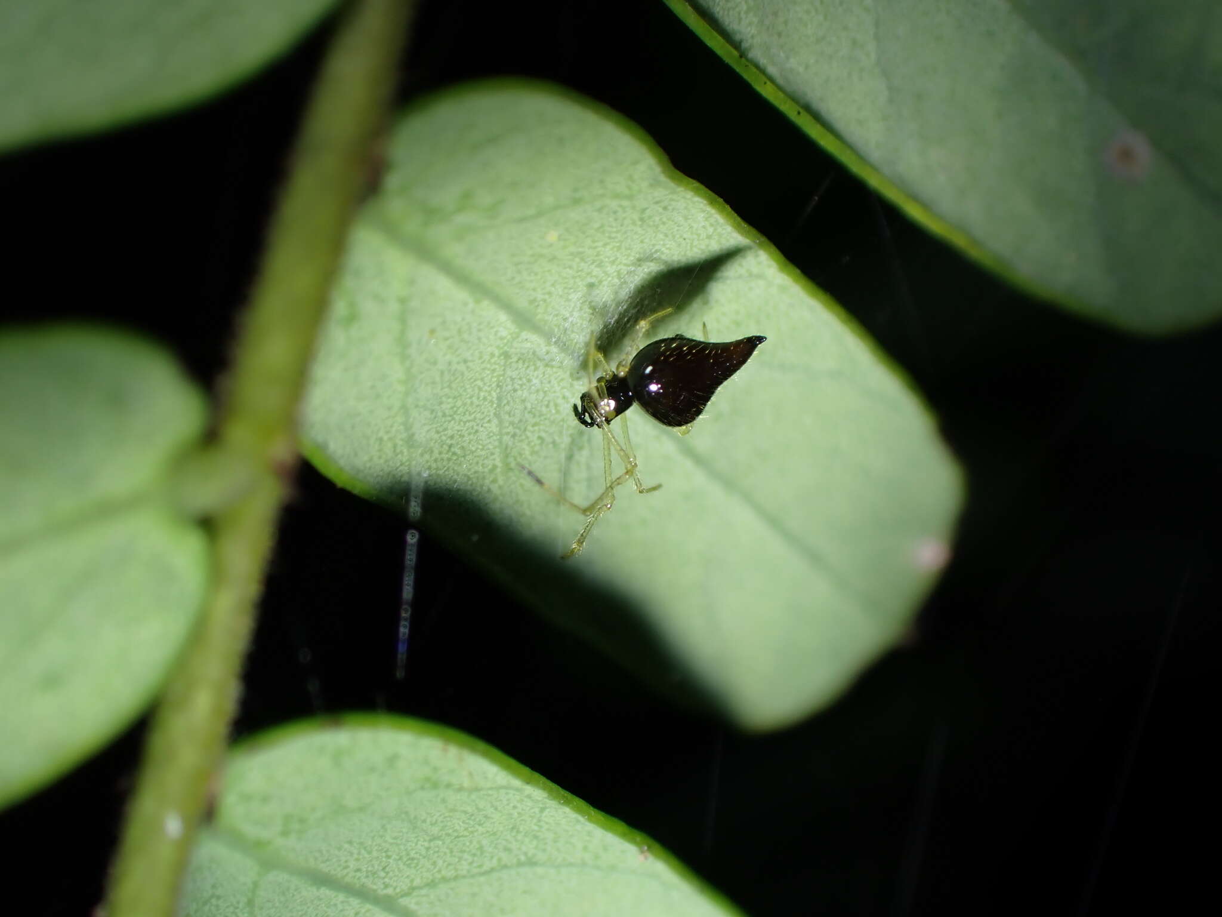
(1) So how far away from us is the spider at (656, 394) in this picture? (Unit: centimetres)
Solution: around 3.6 cm
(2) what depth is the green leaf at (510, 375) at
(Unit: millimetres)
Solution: around 32 mm
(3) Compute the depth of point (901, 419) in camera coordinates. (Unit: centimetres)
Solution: around 3.3 cm
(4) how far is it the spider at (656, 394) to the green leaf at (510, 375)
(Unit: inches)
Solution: around 0.2 in
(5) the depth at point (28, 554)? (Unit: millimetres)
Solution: around 26 mm
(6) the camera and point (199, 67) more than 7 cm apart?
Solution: no
